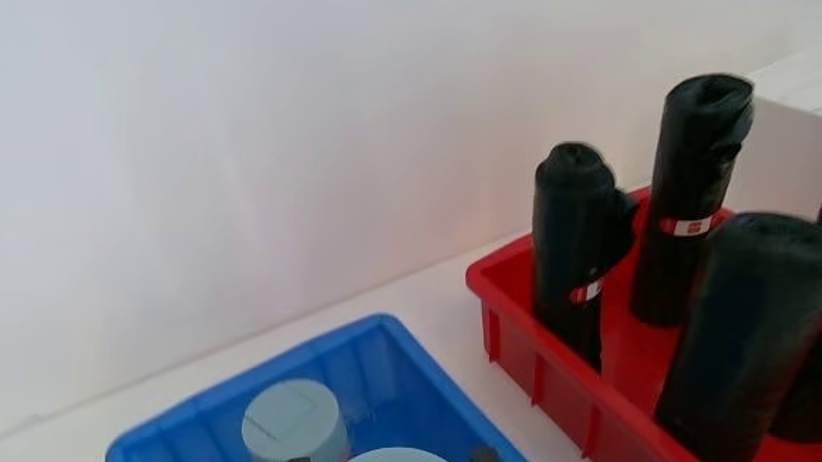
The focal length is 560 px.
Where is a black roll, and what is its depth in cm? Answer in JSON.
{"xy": [706, 121], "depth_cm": 28.2}
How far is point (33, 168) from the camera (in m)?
0.302
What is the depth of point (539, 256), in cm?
29.4
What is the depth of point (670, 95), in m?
0.300
